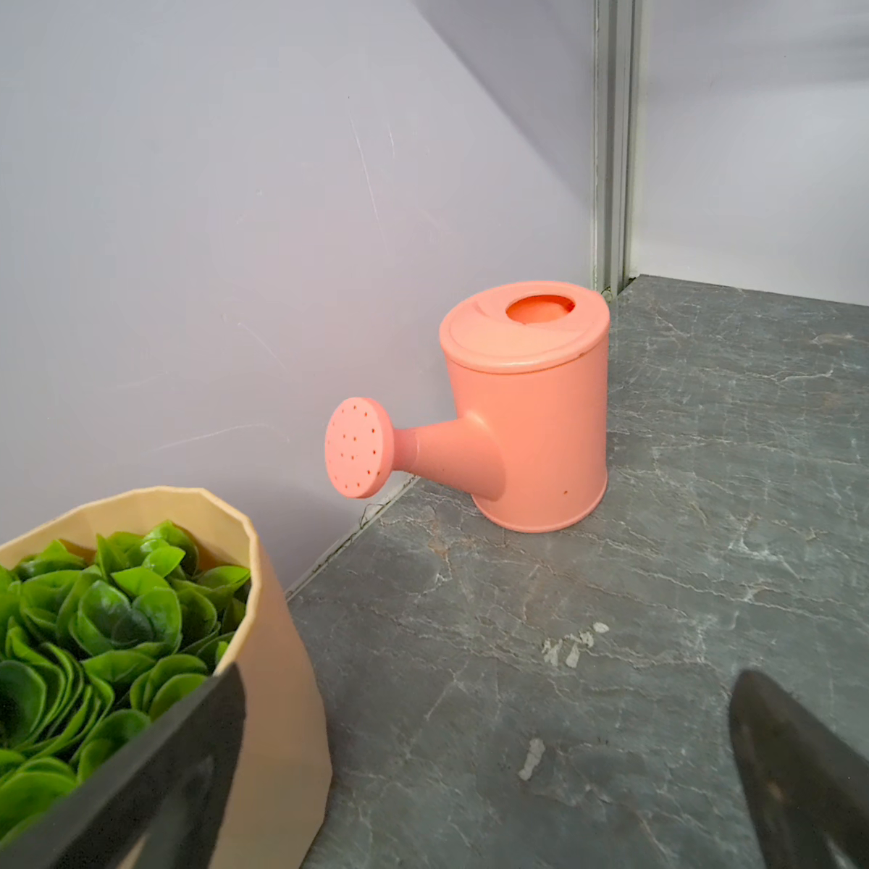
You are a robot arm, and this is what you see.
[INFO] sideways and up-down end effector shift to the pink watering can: right: 2.8 cm; up: 1.2 cm
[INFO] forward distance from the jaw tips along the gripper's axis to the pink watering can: 18.3 cm
